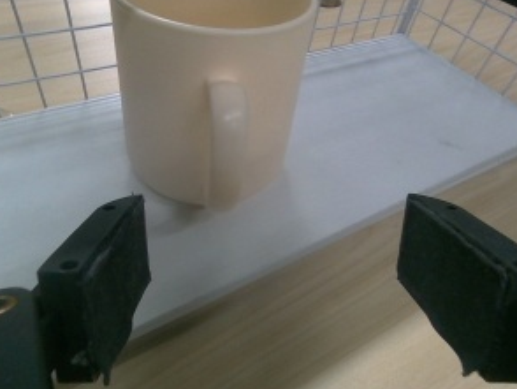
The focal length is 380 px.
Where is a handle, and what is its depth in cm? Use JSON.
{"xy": [229, 104], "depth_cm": 12.3}
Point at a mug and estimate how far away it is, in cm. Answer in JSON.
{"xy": [211, 39], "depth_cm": 12.6}
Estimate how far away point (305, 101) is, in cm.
26.4
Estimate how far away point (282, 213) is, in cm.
19.3
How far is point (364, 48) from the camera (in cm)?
33.2
